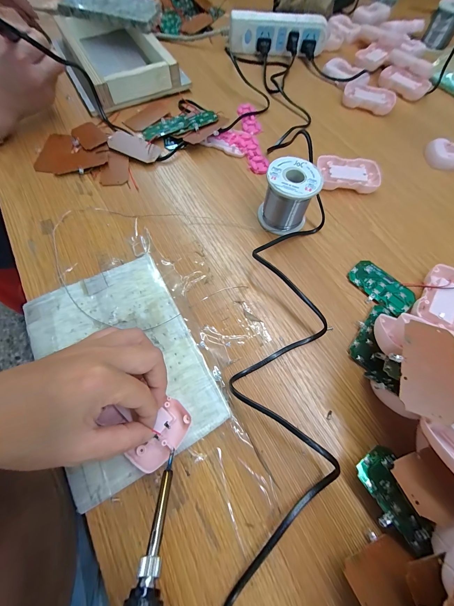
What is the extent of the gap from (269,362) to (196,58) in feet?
2.215

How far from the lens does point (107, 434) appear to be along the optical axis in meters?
0.164

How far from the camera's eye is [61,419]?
0.138 metres

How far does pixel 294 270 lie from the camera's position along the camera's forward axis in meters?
0.294

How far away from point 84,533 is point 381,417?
313 millimetres

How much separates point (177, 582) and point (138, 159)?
459 millimetres

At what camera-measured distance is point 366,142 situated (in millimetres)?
424

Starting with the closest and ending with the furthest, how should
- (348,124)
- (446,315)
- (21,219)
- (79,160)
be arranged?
(446,315)
(21,219)
(79,160)
(348,124)

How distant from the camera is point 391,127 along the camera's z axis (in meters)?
0.431

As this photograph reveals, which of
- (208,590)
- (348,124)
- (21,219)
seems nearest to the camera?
(208,590)

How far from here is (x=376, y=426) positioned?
23.0cm

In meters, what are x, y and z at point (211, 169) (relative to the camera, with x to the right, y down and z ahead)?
(-0.024, -0.200, 0.368)

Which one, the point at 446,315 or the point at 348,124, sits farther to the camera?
the point at 348,124

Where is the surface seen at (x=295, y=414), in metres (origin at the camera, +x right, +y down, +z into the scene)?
(0.064, 0.105, 0.230)

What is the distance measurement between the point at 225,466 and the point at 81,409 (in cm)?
13.3

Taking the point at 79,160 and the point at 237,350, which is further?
the point at 79,160

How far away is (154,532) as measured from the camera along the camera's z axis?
0.482ft

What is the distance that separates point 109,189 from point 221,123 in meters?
0.199

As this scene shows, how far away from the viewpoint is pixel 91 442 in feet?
0.506

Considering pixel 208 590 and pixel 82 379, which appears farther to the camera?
pixel 208 590

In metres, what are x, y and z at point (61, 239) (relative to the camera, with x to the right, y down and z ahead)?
(-0.200, -0.077, 0.297)

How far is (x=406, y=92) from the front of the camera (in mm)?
461

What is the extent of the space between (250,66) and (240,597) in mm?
757
